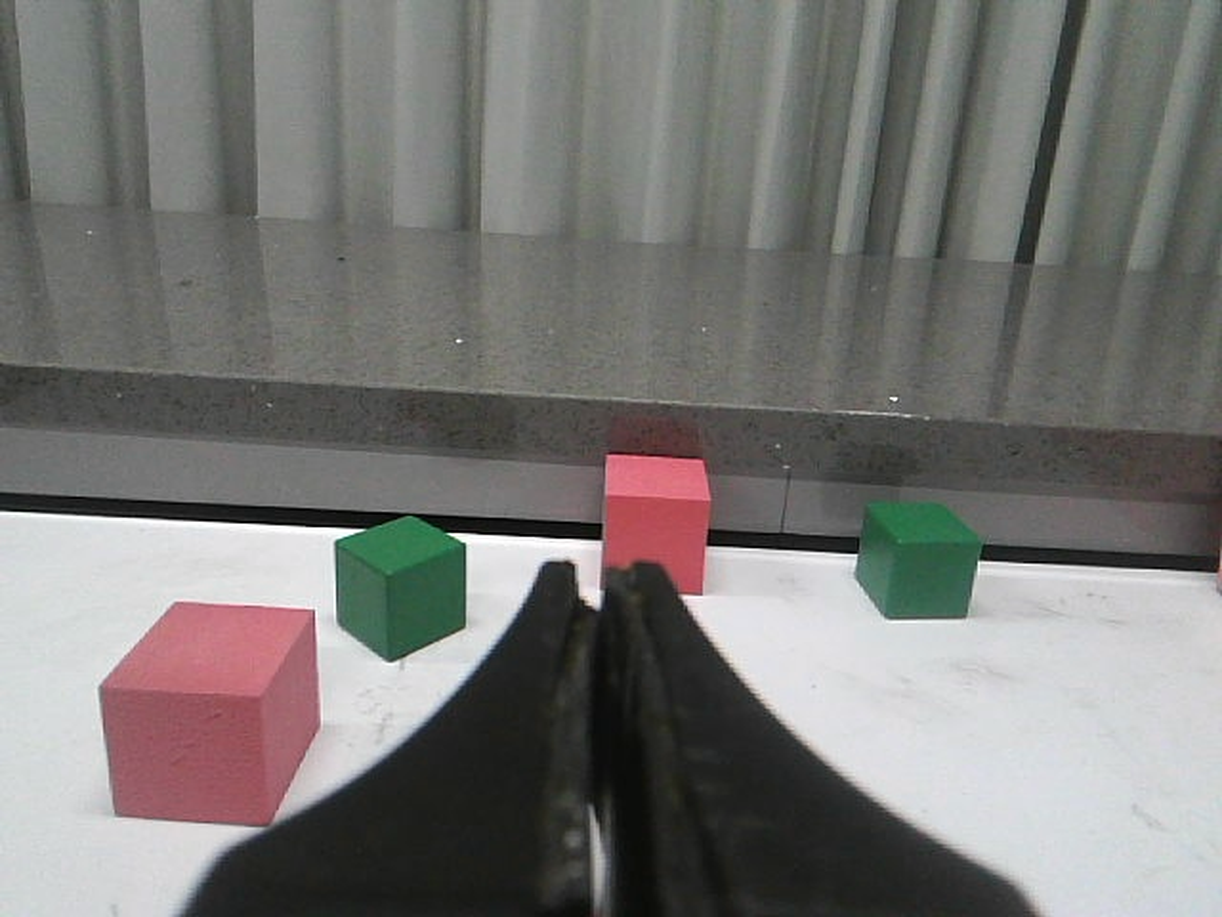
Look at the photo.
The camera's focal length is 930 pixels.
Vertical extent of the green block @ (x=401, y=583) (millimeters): 49
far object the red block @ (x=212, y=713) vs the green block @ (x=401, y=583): green block
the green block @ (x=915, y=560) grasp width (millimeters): 66
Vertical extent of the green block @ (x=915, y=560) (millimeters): 50
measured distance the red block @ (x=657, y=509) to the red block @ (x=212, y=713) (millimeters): 252
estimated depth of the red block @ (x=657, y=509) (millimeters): 520
